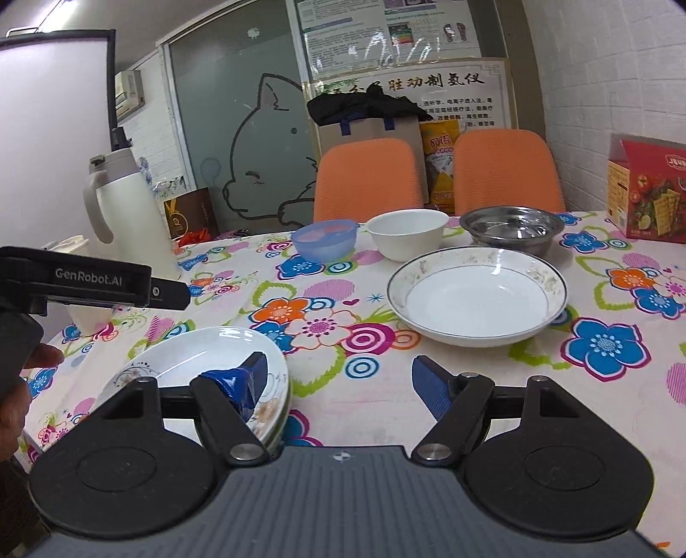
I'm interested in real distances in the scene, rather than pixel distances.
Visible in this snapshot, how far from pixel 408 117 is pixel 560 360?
1176mm

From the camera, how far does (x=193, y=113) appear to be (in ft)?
5.06

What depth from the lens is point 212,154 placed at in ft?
5.38

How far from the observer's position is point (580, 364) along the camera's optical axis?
7.64 inches

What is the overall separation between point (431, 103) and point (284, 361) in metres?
1.38

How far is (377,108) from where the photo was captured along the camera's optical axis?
1.13 metres

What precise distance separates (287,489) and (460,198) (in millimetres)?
995

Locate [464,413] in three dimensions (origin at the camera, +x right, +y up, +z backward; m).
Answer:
(0.030, -0.033, -0.071)

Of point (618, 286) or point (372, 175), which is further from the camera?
point (372, 175)

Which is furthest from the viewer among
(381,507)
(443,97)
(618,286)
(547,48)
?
(443,97)

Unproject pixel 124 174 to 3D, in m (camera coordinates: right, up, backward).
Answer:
(-0.356, 0.172, -0.412)

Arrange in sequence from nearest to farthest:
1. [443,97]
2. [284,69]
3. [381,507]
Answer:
[381,507], [443,97], [284,69]

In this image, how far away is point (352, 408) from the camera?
0.21 meters

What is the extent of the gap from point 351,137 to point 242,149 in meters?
0.71

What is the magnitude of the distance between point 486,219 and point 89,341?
0.62 m

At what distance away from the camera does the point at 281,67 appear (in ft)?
4.33

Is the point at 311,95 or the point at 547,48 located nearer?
the point at 547,48

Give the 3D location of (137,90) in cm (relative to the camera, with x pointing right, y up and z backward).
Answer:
(-135.2, 124.4, -149.9)

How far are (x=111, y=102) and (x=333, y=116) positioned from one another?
861 millimetres

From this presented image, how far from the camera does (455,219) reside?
1.804 ft

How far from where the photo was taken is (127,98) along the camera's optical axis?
4.745ft

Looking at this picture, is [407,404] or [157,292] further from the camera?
[407,404]

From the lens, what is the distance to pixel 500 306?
0.29 metres
